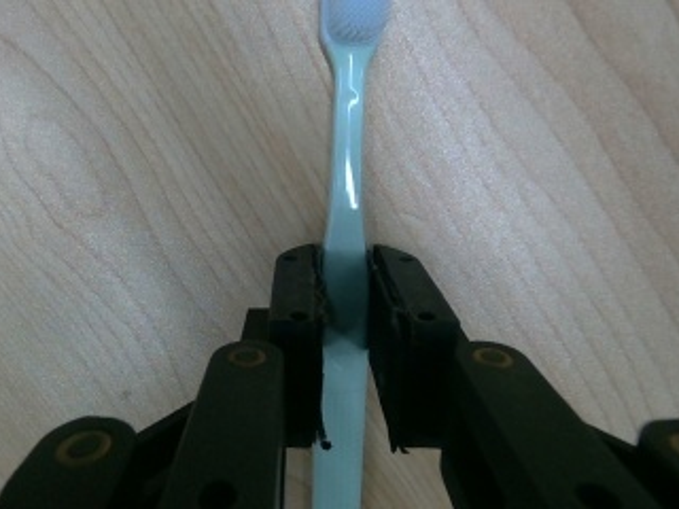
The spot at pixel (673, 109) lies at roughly 3.9 inches from the camera.
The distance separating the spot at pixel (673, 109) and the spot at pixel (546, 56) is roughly 1.1 inches.
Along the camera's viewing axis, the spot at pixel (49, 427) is 4.6 inches out.
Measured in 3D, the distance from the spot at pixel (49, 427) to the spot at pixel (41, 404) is 0.3 inches.
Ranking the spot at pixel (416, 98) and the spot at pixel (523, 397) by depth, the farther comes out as the spot at pixel (416, 98).
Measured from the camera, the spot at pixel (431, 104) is 3.9 inches away.
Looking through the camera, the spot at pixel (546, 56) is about 3.8 inches away.
